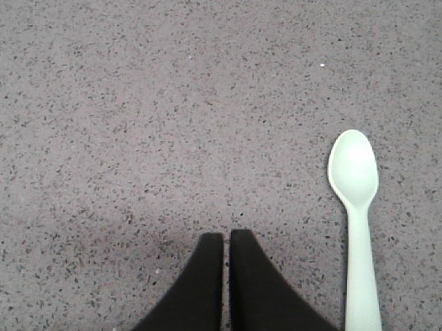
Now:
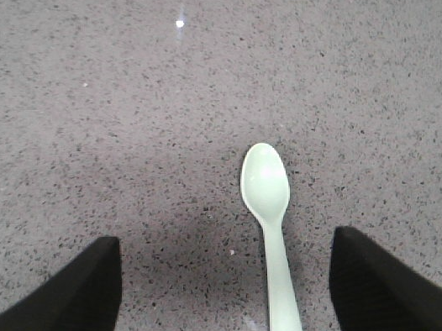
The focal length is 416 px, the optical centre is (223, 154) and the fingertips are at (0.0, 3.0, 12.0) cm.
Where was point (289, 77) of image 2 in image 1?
[384, 80]
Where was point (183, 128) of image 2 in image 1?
[275, 108]
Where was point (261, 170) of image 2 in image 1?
[351, 155]
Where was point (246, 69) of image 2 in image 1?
[342, 66]
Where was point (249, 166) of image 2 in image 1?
[340, 150]
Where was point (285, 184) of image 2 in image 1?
[374, 172]
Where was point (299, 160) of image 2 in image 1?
[389, 156]
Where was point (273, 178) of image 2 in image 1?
[362, 164]
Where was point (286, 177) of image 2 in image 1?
[376, 168]
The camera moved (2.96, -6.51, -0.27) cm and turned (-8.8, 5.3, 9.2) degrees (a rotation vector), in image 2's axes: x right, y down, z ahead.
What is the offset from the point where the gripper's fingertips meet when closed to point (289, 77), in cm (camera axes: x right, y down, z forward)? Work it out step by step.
In image 1: (384, 80)
Lens distortion: small
Without the rotation = (384, 80) rotated by (8.8, -5.3, -9.2) degrees = (328, -7)
Disparity in y = -7 - 77 = -84 px
Pixels from centre = -7 - 154 = -161 px
Depth = (focal length * move down - pixels from centre * move ahead) / disparity = (416 * (-6.51) - (-161) * (-0.27)) / (-84) = (-2708.16 - 43.47) / (-84) = -2751.63 / (-84) = 32.8 cm
Right of the camera = (x - centre x) * depth / focal length = (289 - 223) * 32.8 / 416 = 5.2 cm
Down from the camera = (y - centre y) * depth / focal length = (77 - 154) * 32.8 / 416 = -6.1 cm
From the fingertips = (right, down, depth) - fingertips = (5.2, -6.1, 32.8) - (0.0, 3.0, 12.0) = (5.2, -9.1, 20.8) cm
If I closed now, would that point be between the fingertips? no
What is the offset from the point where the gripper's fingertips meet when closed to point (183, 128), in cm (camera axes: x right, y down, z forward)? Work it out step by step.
In image 1: (275, 108)
Lens distortion: small
Without the rotation = (275, 108) rotated by (8.8, -5.3, -9.2) degrees = (224, 38)
Disparity in y = 38 - 128 = -90 px
Pixels from centre = 38 - 154 = -116 px
Depth = (focal length * move down - pixels from centre * move ahead) / disparity = (416 * (-6.51) - (-116) * (-0.27)) / (-90) = (-2708.16 - 31.32) / (-90) = -2739.48 / (-90) = 30.4 cm
Right of the camera = (x - centre x) * depth / focal length = (183 - 223) * 30.4 / 416 = -2.9 cm
Down from the camera = (y - centre y) * depth / focal length = (128 - 154) * 30.4 / 416 = -1.9 cm
From the fingertips = (right, down, depth) - fingertips = (-2.9, -1.9, 30.4) - (0.0, 3.0, 12.0) = (-2.9, -4.9, 18.4) cm
If I closed now, would that point be between the fingertips? no
